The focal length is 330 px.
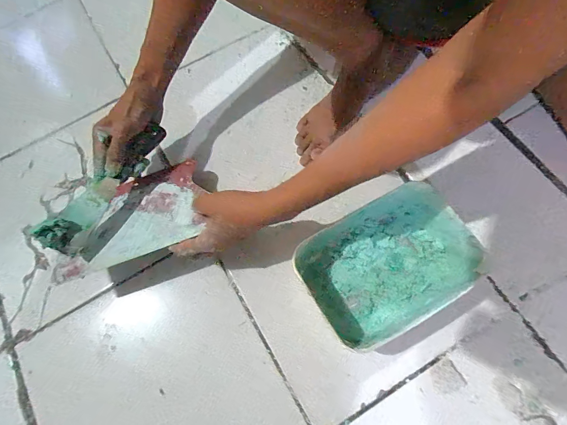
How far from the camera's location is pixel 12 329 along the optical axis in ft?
1.415

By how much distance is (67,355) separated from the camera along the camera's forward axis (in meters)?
0.422

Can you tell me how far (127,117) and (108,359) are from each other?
12.56 inches

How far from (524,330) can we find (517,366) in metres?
0.045

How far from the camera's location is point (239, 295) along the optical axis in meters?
0.450

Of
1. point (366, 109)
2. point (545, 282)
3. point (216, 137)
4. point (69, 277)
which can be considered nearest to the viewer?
point (366, 109)

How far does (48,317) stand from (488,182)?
627mm

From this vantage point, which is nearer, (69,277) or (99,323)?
(69,277)

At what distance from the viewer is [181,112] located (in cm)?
53.5

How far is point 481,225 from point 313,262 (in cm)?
23.3

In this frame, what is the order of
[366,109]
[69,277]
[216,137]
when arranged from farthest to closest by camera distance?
[216,137] > [69,277] > [366,109]

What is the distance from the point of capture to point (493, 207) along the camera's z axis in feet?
1.507

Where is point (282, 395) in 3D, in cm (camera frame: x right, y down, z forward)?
(-0.2, 22.9, 41.4)

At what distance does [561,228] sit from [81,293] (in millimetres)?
632

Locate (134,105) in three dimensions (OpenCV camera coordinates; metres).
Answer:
(-0.192, -0.137, 0.417)

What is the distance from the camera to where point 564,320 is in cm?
41.8

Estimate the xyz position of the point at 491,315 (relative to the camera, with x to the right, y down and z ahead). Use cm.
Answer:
(26.5, 13.2, 43.5)

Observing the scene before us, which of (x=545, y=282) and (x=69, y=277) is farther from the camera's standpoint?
(x=545, y=282)

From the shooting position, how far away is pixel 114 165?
408mm

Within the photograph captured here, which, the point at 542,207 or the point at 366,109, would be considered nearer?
the point at 366,109

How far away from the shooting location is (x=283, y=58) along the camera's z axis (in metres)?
0.592

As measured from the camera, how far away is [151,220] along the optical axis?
1.361 ft

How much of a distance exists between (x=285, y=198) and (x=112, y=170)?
0.227 m
